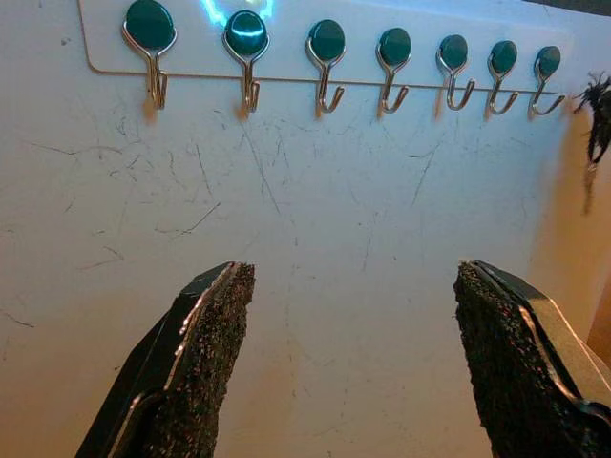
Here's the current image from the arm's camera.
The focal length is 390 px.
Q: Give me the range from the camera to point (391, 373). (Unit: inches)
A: 11.6 in
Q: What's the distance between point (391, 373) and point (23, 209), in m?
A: 0.256 m
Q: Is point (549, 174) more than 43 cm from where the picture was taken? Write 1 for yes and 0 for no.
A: 0
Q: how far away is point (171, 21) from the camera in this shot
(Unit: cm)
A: 16.1 cm
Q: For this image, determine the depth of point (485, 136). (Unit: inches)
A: 10.4 in
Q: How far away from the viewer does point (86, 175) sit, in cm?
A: 17.0 cm
